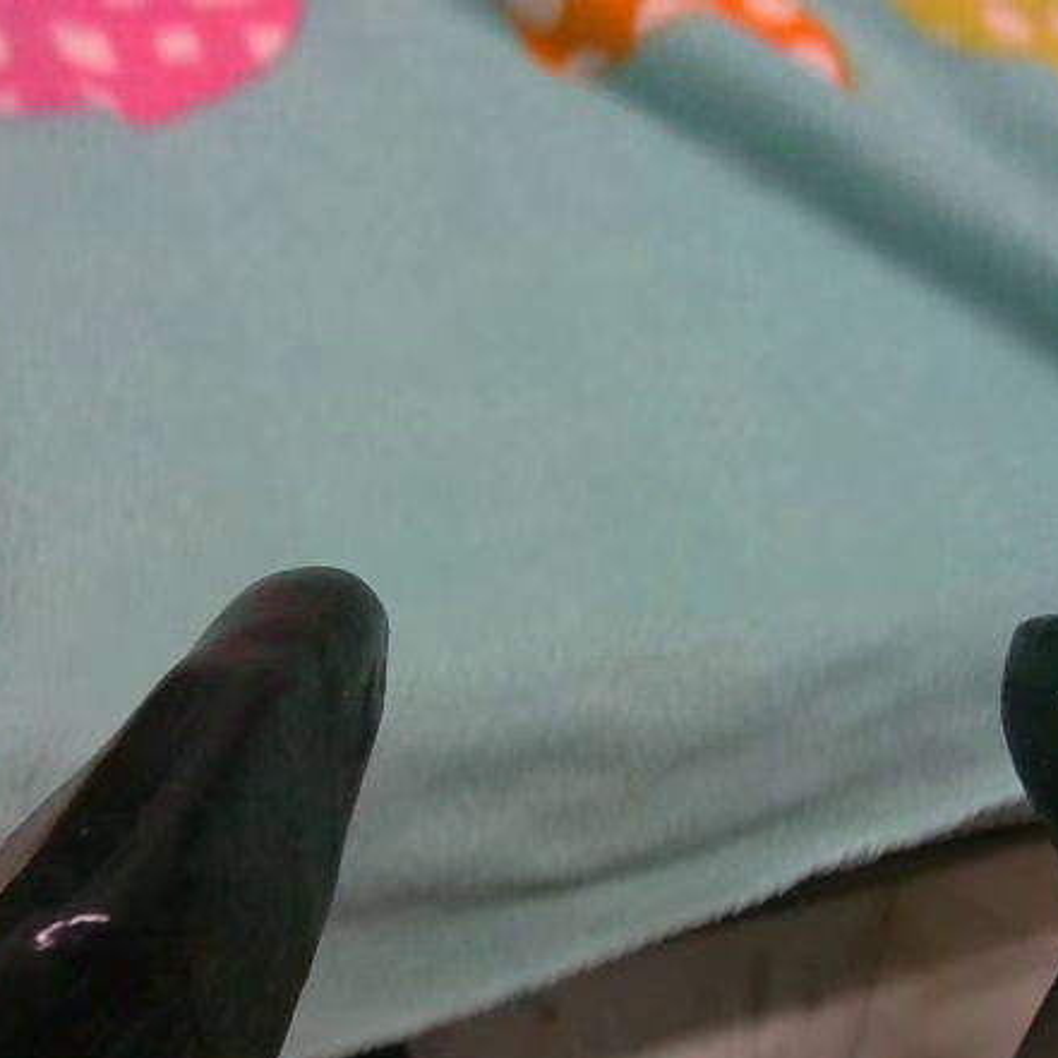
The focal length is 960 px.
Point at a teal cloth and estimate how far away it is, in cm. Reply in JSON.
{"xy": [706, 385], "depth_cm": 21.9}
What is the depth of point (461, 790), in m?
0.17
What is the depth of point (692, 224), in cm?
24.1
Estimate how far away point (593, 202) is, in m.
0.24
